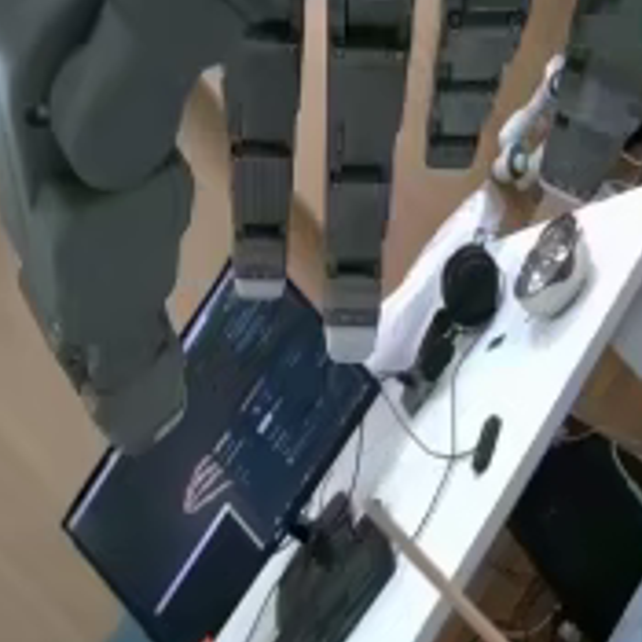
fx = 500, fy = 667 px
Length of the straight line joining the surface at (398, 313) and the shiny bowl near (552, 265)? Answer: ~0.353 metres.
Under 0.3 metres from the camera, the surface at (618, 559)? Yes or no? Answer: No.
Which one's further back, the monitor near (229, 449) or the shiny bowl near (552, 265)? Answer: The monitor.
